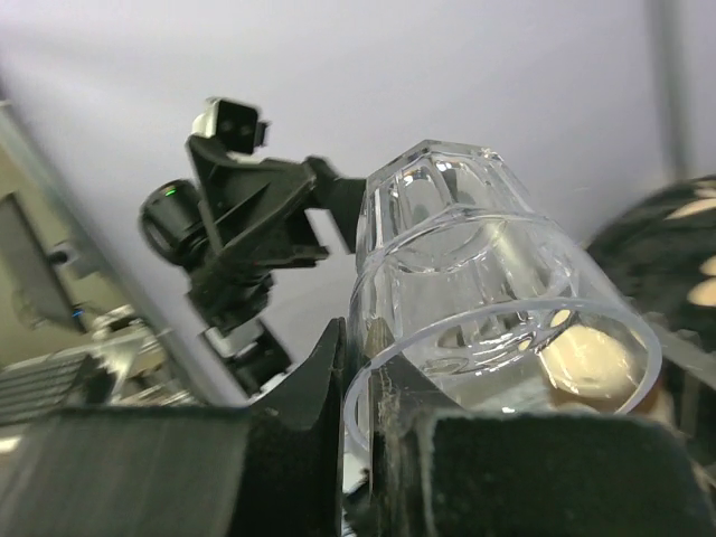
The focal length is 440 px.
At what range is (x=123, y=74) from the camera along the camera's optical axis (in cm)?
66.3

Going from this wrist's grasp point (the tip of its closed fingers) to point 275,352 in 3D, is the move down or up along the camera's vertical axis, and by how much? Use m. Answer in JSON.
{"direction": "down", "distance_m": 0.101}

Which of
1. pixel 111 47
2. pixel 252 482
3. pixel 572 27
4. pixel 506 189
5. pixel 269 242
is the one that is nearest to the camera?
pixel 252 482

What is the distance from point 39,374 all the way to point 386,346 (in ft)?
3.133

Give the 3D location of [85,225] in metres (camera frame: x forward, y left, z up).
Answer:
(0.734, 0.468, 0.082)

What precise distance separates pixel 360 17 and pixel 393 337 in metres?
0.705

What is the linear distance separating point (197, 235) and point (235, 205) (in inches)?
4.07

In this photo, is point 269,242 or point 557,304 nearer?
point 557,304

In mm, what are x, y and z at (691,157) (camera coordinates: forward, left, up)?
(806, -615, 217)

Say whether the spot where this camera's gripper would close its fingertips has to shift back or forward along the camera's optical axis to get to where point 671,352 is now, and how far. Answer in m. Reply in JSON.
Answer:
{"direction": "forward", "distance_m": 0.188}

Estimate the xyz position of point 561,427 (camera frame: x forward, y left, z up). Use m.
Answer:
(0.033, -0.015, -0.012)

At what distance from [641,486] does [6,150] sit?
86.1cm

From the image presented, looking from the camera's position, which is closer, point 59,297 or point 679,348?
point 679,348

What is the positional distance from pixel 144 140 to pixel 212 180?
490 mm

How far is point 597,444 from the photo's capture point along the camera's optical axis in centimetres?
3.2

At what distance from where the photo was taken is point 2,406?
0.800 metres

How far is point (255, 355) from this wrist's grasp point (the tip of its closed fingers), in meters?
0.527

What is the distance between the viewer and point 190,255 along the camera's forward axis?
385 mm

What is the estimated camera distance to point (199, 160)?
0.305m

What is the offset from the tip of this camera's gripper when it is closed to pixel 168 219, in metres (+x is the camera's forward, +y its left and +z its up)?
(0.229, 0.167, 0.065)

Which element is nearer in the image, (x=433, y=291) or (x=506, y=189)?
(x=433, y=291)

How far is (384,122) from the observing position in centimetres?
74.4

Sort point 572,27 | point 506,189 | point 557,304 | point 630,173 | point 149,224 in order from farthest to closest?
point 630,173, point 572,27, point 149,224, point 506,189, point 557,304

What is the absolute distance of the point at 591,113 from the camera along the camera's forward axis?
2.581 feet

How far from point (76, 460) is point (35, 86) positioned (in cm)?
83.4

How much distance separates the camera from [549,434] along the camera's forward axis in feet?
0.108

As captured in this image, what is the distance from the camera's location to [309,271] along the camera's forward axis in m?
0.811
